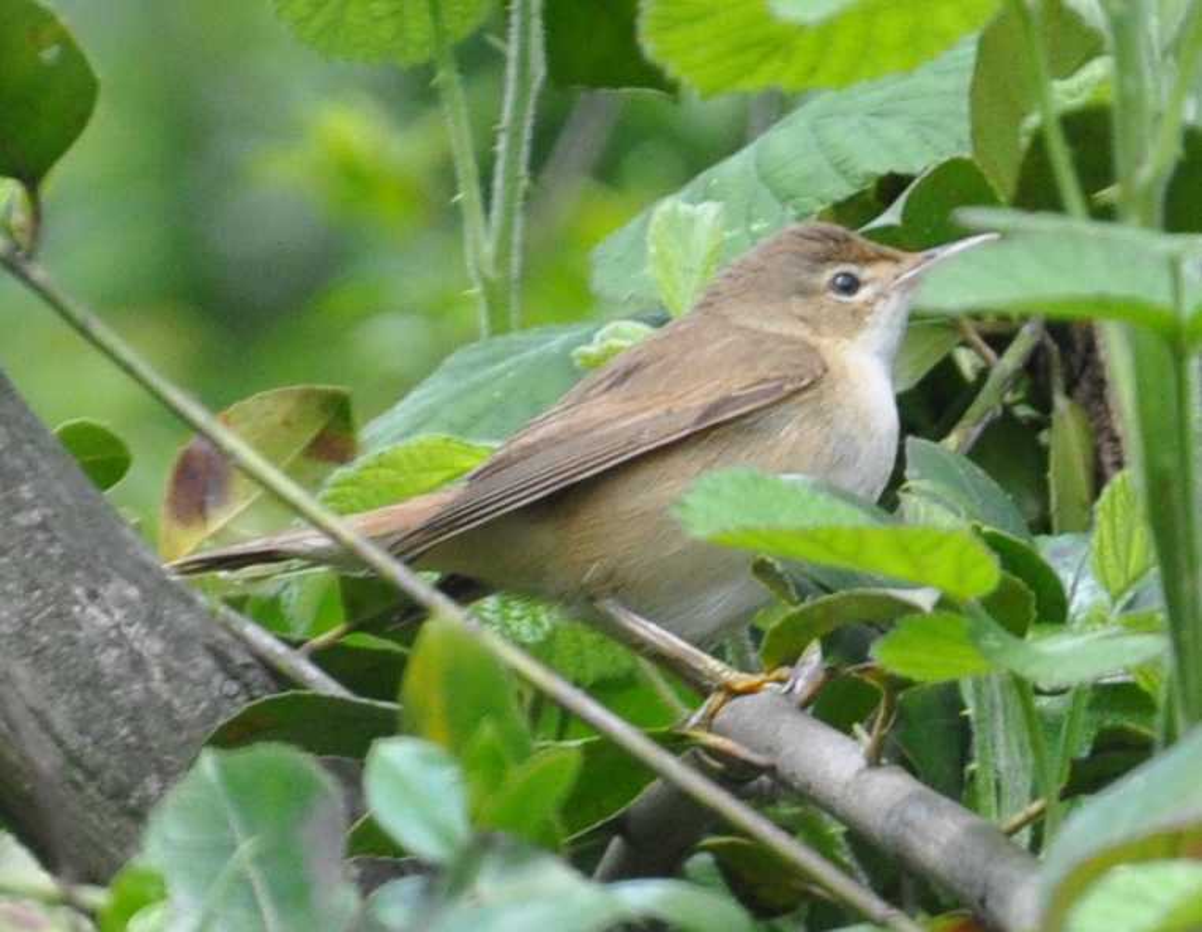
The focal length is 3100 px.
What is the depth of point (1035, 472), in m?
0.458
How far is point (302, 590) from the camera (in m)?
0.442
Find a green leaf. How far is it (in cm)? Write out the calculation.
Position in the image: (811, 164)
Edge pixels: (593, 278), (969, 76)
Size in the image = √((969 − 593)² + (278 − 76)²) = 427 px
Physical size ≈ 6.6 cm
Depth = focal length × physical size ÷ size in the image = 3100 × 6.6 ÷ 427 = 47.9 cm
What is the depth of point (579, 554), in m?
0.555
